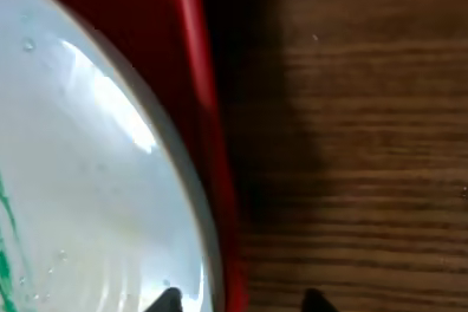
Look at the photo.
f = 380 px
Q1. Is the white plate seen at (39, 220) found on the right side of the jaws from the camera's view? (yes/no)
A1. no

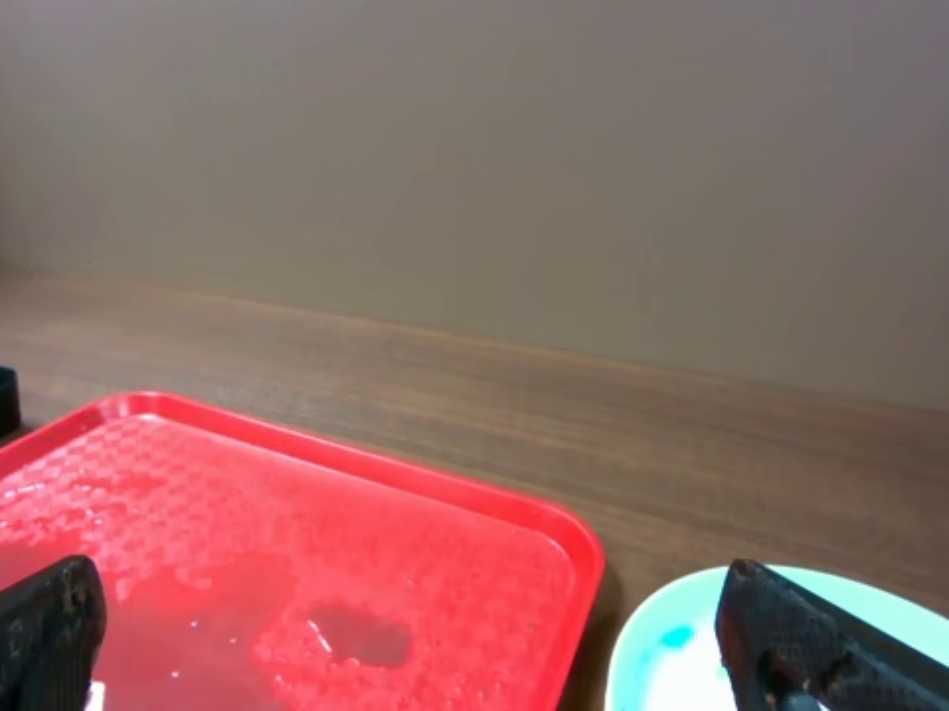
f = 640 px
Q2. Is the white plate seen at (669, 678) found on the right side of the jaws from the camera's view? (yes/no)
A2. yes

